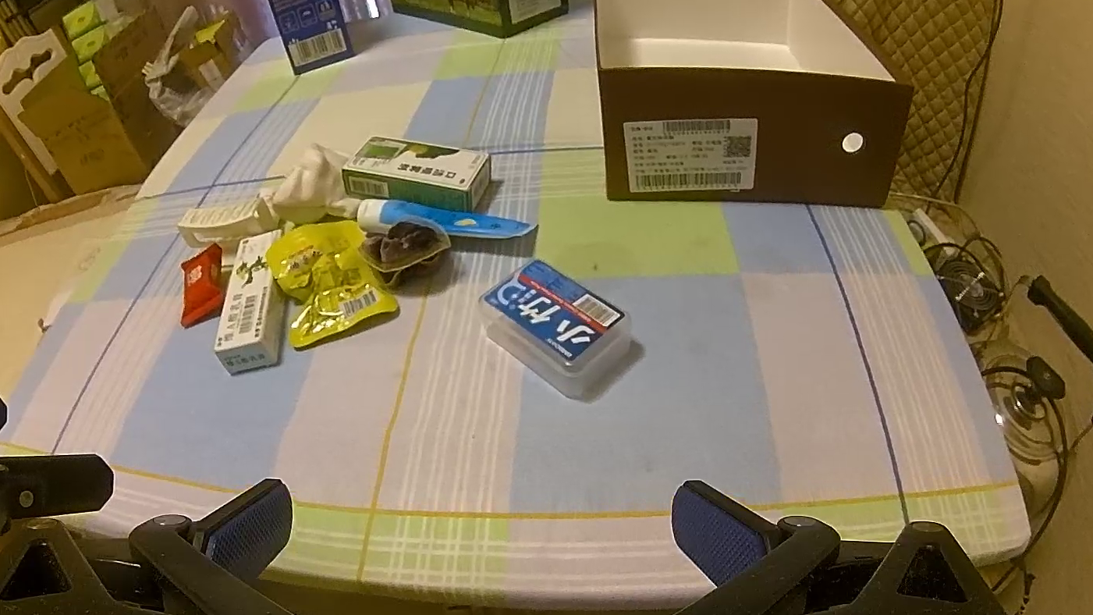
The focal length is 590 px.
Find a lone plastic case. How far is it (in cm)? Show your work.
Pixel: (558, 329)
Edges: (501, 281), (613, 369)
Size in the image = √((613 − 501)² + (369 − 281)²) = 142 px
True size ≈ 8.8 cm
Depth = focal length × true size ÷ size in the image = 590 × 8.8 ÷ 142 = 36.6 cm
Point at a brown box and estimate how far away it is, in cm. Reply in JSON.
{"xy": [742, 119], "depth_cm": 36.9}
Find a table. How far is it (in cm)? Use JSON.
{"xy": [640, 431], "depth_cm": 31.8}
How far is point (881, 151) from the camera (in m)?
0.359
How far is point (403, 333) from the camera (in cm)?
39.5
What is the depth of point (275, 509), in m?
0.114
